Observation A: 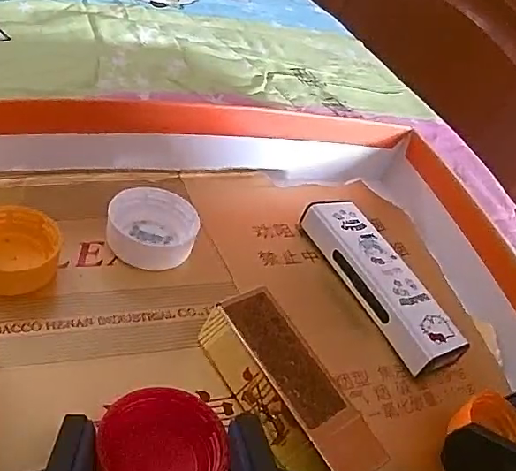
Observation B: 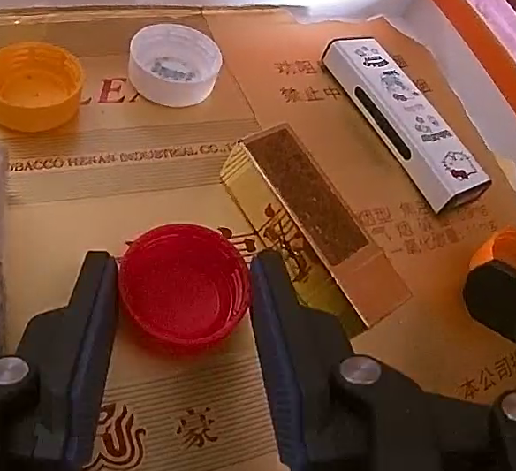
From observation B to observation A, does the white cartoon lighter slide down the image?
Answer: yes
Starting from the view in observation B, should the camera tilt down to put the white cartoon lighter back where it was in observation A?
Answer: no
